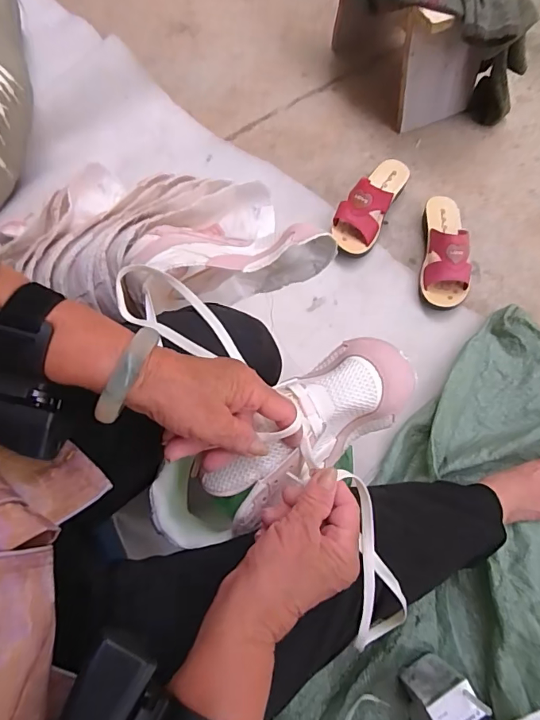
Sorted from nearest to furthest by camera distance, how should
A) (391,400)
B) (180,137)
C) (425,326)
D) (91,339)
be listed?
(91,339)
(391,400)
(425,326)
(180,137)

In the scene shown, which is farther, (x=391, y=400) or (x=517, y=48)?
(x=517, y=48)

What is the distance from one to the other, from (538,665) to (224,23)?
1419 mm

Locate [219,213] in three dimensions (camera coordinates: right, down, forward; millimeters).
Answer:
(-57, -171, 538)

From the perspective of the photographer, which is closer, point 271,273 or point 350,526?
point 350,526

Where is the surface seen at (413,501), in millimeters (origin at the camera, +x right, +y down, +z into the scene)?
(151, 148, 456)

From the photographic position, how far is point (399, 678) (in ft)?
1.909

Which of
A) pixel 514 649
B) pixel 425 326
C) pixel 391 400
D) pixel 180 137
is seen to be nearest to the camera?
pixel 391 400

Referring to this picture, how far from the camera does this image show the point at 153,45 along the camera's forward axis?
41.67 inches

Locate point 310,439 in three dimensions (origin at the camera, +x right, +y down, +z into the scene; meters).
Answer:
(0.034, 0.064, 0.355)

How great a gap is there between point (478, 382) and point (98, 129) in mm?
896

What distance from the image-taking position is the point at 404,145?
910 millimetres

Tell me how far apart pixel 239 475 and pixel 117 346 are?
0.459ft

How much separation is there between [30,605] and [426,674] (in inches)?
20.70

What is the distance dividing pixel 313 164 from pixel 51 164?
52.9cm

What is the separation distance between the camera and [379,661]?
56.9cm

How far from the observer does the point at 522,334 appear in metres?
0.704

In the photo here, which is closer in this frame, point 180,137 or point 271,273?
point 271,273

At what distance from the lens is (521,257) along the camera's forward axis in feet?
2.653

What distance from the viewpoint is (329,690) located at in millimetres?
576

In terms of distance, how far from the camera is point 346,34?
0.995 m

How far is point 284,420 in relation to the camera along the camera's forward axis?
1.069 ft

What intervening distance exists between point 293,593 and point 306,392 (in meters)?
0.151
